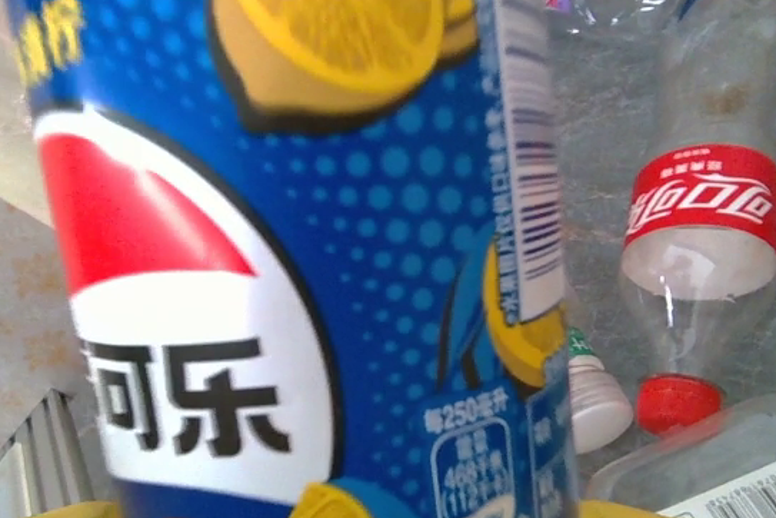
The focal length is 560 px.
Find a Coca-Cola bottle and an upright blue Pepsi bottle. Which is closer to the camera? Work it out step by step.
Coca-Cola bottle: at (705, 208), depth: about 23.5 cm
Upright blue Pepsi bottle: at (312, 294), depth: about 5.8 cm
Comparison: 5.8 < 23.5
Closer: upright blue Pepsi bottle
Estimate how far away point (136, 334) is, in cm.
6.1
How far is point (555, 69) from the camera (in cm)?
43.0
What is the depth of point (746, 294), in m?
0.231
